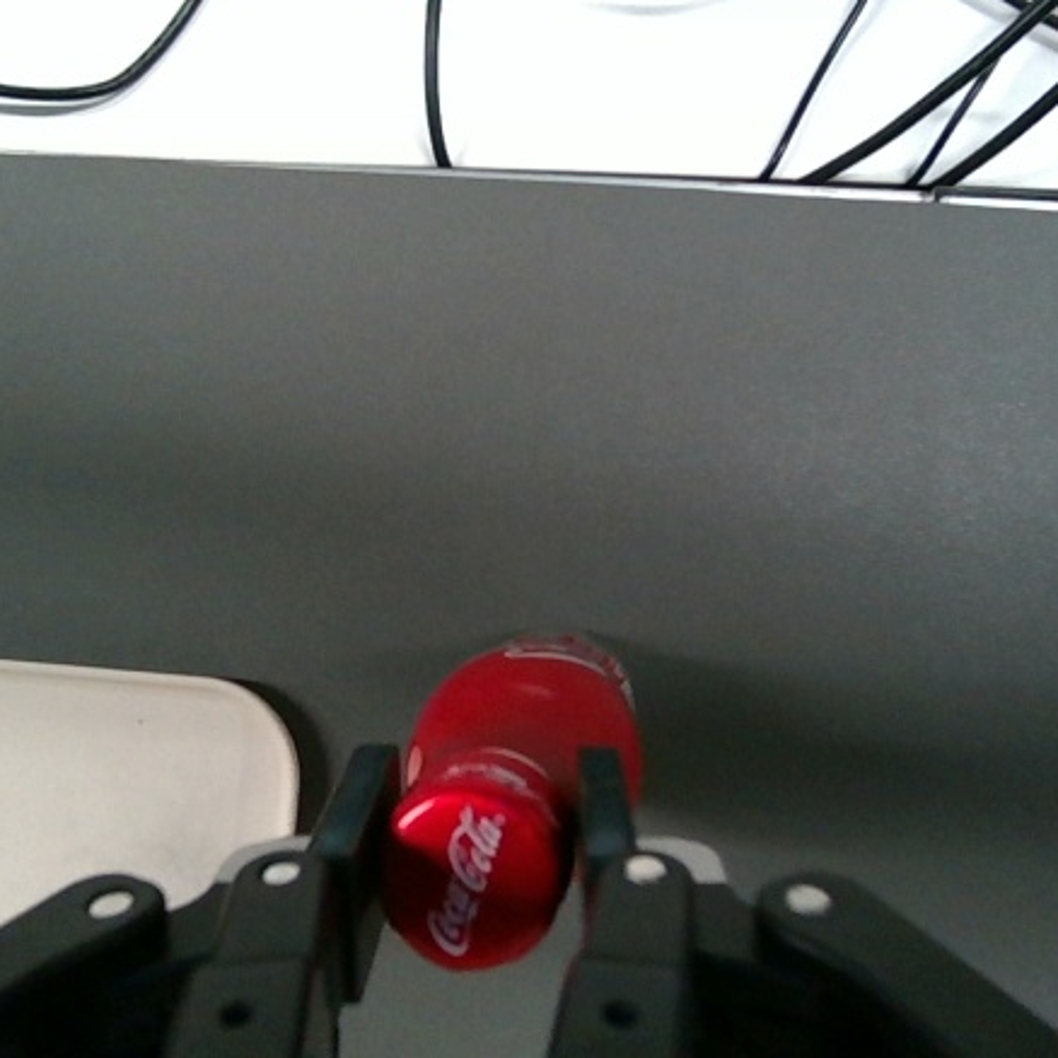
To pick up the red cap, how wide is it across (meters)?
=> approx. 0.026 metres
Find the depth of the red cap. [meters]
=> approx. 0.130 metres
